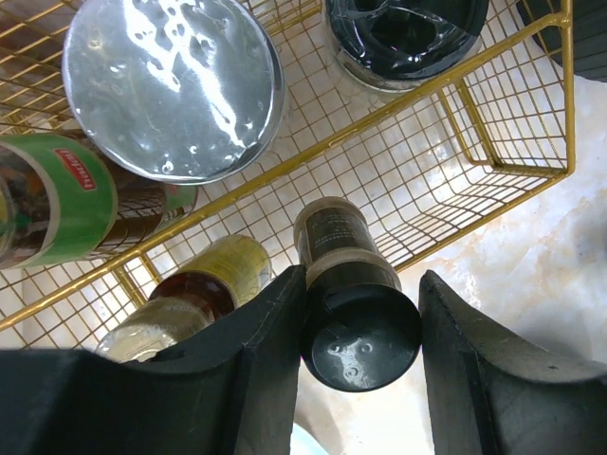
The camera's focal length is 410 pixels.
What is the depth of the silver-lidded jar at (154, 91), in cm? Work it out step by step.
Actual size ≈ 5.8 cm
Opposite edges: (66, 91), (285, 91)
Size in pixels = 285 − 66 = 219 px
Depth = focal length × actual size ÷ size in pixels = 410 × 5.8 ÷ 219 = 10.9 cm
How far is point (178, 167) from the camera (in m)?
0.116
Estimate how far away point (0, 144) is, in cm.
10.1
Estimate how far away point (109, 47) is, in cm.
10.8
